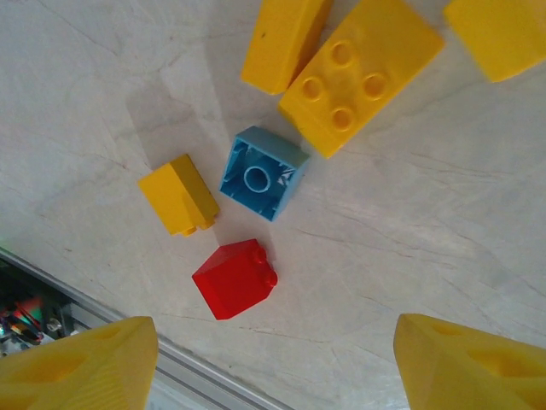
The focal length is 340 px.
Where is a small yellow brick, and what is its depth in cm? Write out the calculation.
Pixel: (179, 194)
Opposite edges: (161, 167), (198, 228)
Apparent size = √((198 - 161)² + (228 - 167)²) = 71 px
Physical size ≈ 4.0 cm
Depth = focal length · physical size / apparent size = 340 · 4.0 / 71 = 19.2 cm
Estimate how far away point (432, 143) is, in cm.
13.8
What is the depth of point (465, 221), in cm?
14.7
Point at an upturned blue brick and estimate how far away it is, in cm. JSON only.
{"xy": [263, 172], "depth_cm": 16.0}
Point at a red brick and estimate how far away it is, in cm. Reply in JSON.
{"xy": [235, 280], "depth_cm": 18.7}
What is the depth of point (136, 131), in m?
0.198
